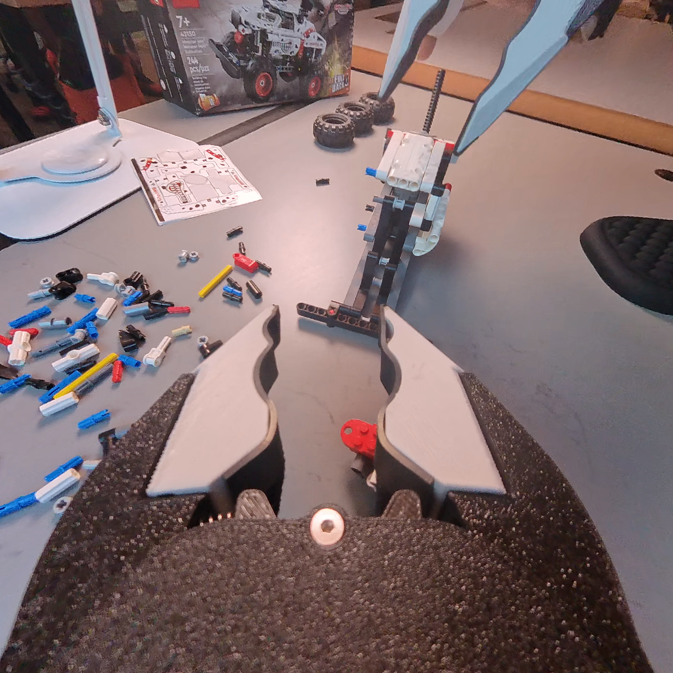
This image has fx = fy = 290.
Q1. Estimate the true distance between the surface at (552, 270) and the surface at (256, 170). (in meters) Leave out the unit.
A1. 0.339

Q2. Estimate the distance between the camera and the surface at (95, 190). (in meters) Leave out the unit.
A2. 0.303

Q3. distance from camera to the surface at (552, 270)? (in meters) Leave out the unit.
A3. 0.283

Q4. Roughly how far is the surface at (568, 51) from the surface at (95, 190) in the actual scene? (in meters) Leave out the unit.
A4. 0.984

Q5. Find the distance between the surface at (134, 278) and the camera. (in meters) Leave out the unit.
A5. 0.233

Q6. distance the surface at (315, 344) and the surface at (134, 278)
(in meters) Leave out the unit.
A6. 0.154

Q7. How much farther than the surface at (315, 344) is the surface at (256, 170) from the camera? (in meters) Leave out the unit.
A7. 0.138

